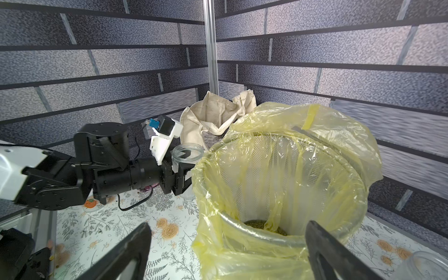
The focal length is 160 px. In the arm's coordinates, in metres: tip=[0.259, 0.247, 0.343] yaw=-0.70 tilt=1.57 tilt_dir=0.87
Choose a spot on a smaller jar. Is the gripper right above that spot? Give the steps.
Smaller jar: pixel (187, 153)
Going straight down, the gripper lands: below the picture
Error right in the picture: about -0.100 m
Error up in the picture: about 0.270 m
Picture right, in the arm's axes = (cos(yaw), sin(yaw)) = (cos(-0.70), sin(-0.70)) = (0.765, -0.644)
Picture up, in the arm's axes = (-sin(yaw), cos(yaw)) = (0.644, 0.765)
Move = error right * picture right + error up * picture up = -0.100 * (0.765, -0.644) + 0.270 * (0.644, 0.765) = (0.097, 0.271) m
New position = tip + move = (0.259, 0.247) + (0.097, 0.271) = (0.356, 0.518) m
Distance to move = sqrt(0.097^2 + 0.271^2) = 0.288 m
Lined up (within 0.02 m)? 0.288 >= 0.02, so no
